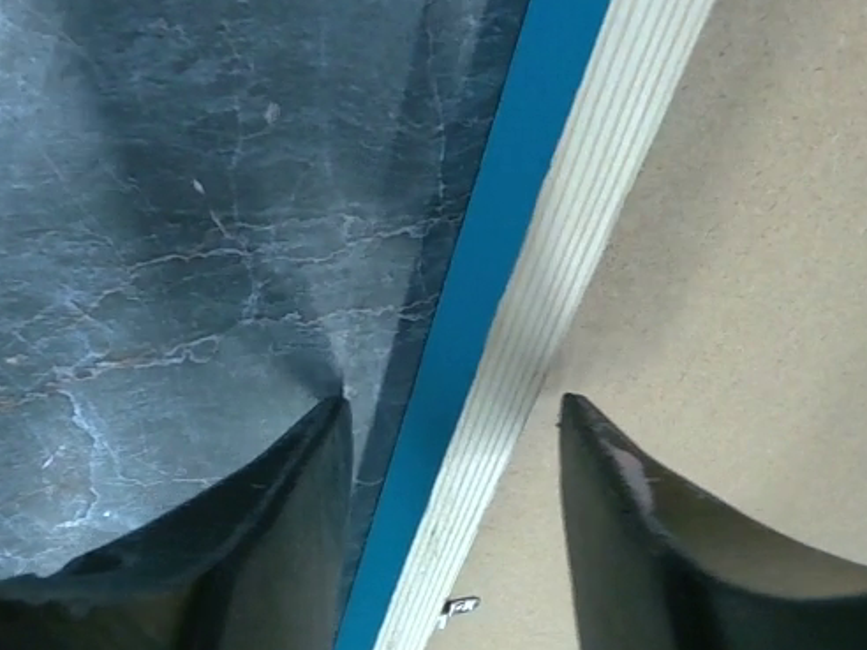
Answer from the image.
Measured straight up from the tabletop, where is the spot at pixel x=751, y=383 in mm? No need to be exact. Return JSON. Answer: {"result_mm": 0}
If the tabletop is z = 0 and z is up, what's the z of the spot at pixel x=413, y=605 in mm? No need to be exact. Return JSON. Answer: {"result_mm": 15}
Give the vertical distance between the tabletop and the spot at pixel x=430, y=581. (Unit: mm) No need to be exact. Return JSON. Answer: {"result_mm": 15}
